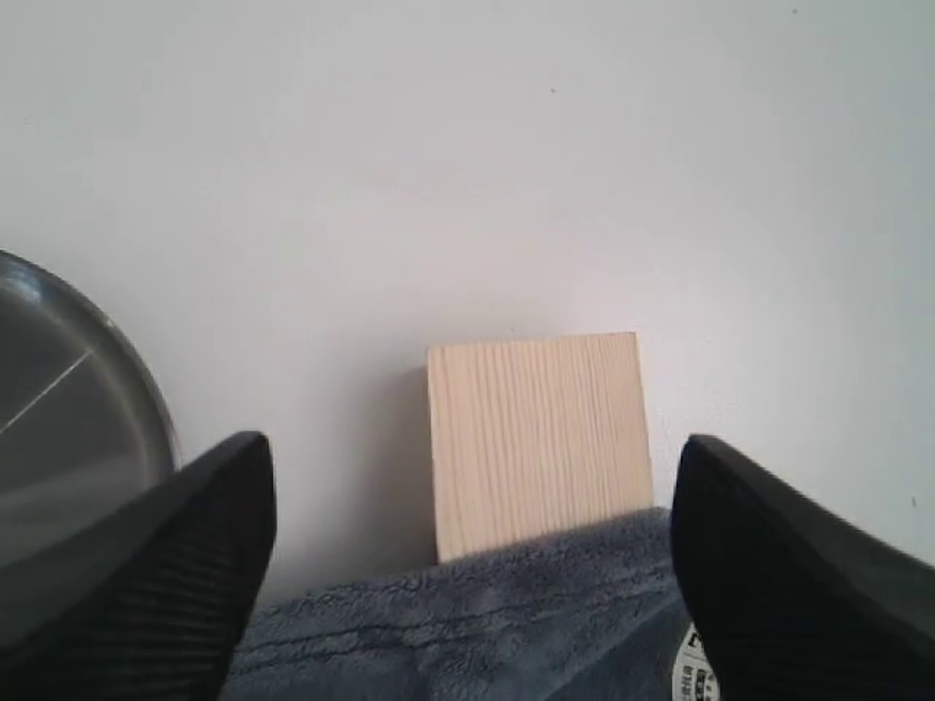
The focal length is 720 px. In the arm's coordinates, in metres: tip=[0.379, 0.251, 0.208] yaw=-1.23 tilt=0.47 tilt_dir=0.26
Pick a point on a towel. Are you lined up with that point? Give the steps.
Towel: pixel (566, 617)
Going straight down, the gripper lands at: (445, 458)
Error right in the picture ≈ 0.042 m
Error up in the picture ≈ -0.052 m
Picture right, in the arm's axes = (cos(yaw), sin(yaw)) = (cos(-1.23), sin(-1.23)) = (0.334, -0.942)
Picture up, in the arm's axes = (-sin(yaw), cos(yaw)) = (0.942, 0.334)
Move = error right × picture right + error up × picture up = 0.042 × (0.334, -0.942) + (-0.052) × (0.942, 0.334) = (-0.035, -0.057) m
Goal = tip + move = (0.379, 0.251) + (-0.035, -0.057) = (0.344, 0.194) m
Distance to move = √((-0.035)² + (-0.057)²) = 0.067 m
Lined up (within 0.02 m)? 0.067 ≥ 0.02, so no
